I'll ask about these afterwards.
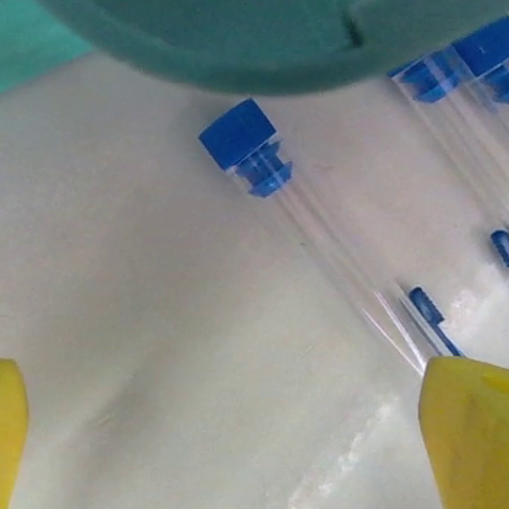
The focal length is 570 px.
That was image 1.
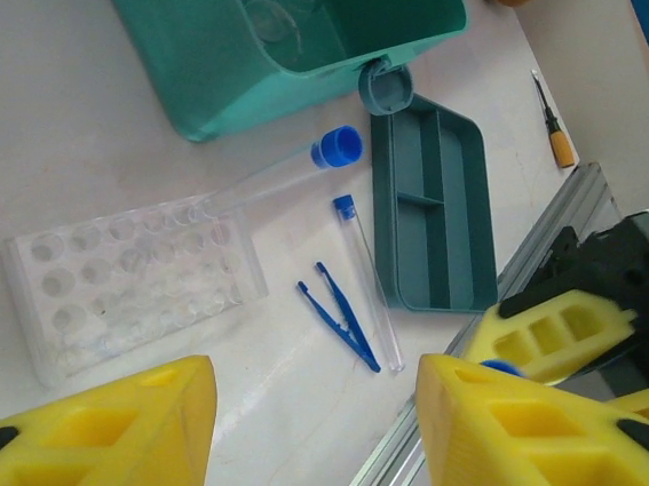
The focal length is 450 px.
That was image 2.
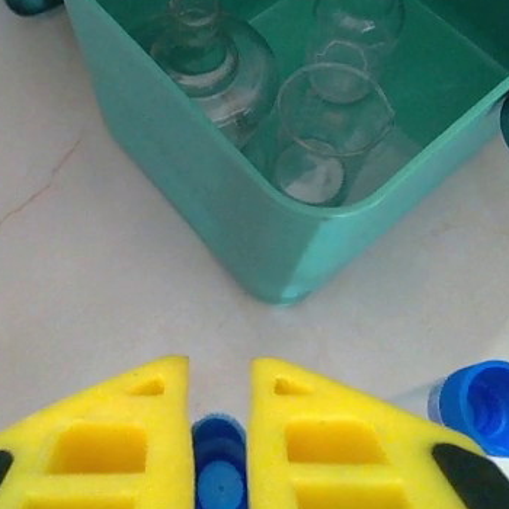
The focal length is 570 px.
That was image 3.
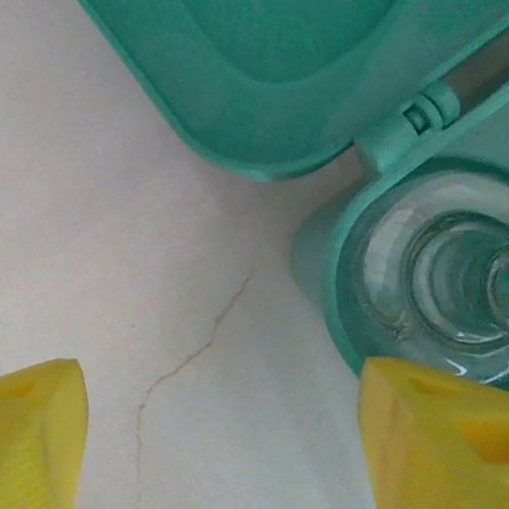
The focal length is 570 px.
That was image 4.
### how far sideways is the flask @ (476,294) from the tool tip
7cm right

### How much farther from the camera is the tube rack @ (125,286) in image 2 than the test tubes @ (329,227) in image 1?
12cm

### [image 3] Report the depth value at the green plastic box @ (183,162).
21cm

